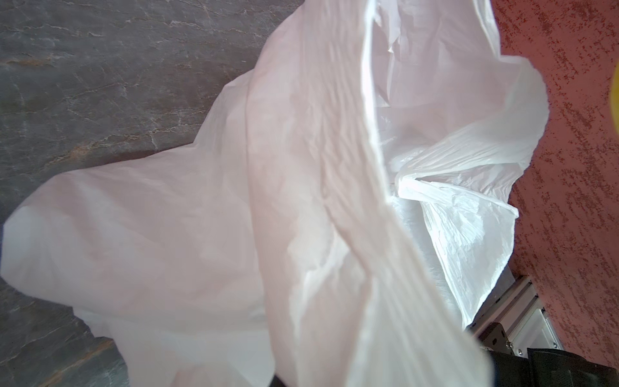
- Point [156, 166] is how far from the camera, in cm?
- approximately 23.5 cm
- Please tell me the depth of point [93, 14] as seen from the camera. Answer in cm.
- approximately 26.0 cm
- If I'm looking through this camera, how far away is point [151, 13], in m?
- approximately 0.295 m
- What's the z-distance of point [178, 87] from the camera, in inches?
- approximately 11.0 in
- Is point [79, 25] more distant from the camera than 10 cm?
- yes
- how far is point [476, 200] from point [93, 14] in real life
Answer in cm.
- approximately 44.0 cm
